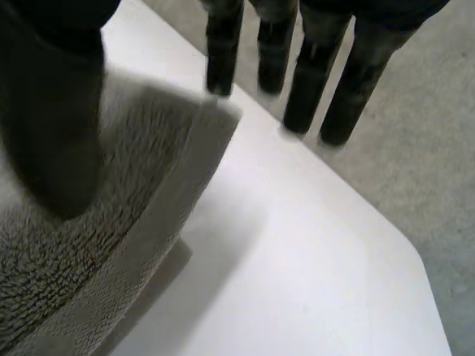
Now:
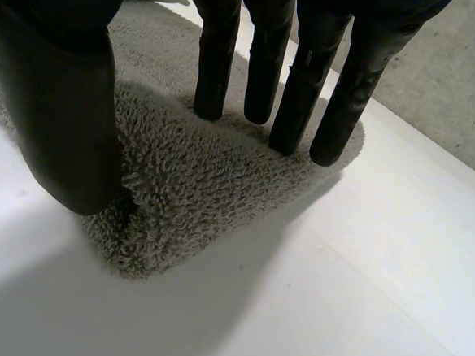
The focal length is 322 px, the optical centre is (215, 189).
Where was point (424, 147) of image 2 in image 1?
[280, 144]
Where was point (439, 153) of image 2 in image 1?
[296, 150]
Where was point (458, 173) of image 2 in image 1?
[309, 173]
